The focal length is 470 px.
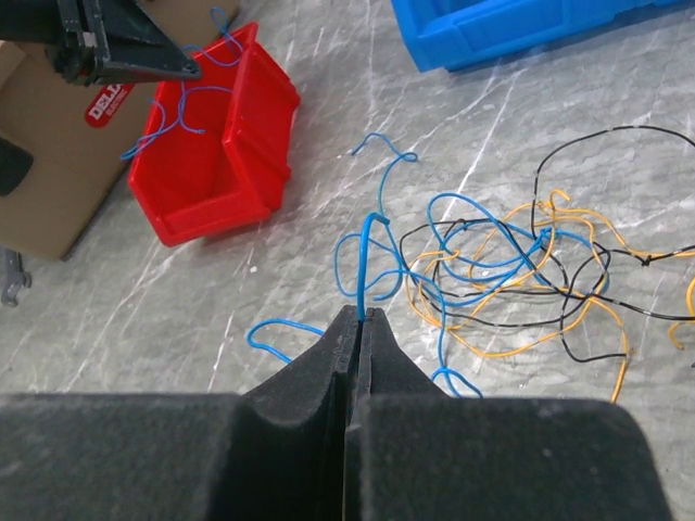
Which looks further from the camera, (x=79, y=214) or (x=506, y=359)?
(x=79, y=214)

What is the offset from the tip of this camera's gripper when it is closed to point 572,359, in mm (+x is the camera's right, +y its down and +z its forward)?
(117, 36, 98)

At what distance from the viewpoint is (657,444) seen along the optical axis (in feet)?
0.694

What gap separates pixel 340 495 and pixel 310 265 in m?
0.314

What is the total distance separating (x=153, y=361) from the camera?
42.9 centimetres

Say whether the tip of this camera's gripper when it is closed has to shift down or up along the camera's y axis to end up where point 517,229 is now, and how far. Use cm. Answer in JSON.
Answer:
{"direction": "up", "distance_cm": 3.8}

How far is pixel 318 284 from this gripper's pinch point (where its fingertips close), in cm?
21.6

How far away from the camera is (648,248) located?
249 mm

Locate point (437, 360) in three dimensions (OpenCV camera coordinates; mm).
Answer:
(56, 62, 288)

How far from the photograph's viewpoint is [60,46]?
0.344 meters

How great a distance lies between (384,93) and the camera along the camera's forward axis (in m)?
0.416

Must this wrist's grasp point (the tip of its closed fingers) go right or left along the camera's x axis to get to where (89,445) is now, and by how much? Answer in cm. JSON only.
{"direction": "left", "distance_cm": 2.2}

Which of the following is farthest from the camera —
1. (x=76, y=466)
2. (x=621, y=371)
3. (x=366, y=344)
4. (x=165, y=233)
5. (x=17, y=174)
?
(x=17, y=174)

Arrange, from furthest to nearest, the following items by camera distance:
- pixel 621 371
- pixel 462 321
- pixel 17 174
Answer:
pixel 17 174 → pixel 462 321 → pixel 621 371

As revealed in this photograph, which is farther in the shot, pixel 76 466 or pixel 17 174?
pixel 17 174

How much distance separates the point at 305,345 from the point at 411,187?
14.2 cm

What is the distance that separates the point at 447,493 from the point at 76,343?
559 millimetres

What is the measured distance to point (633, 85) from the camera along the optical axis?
293mm

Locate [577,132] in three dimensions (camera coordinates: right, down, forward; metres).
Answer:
(0.152, -0.085, 0.301)

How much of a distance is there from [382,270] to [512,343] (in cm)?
10.7

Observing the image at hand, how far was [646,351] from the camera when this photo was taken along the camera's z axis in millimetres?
229

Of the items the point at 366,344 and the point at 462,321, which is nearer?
the point at 366,344

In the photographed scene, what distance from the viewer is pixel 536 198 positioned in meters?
0.297

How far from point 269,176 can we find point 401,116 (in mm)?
123

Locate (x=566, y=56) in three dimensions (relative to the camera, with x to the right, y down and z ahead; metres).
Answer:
(0.159, -0.148, 0.330)

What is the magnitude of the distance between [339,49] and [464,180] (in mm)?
236

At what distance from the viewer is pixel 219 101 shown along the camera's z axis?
0.505 metres
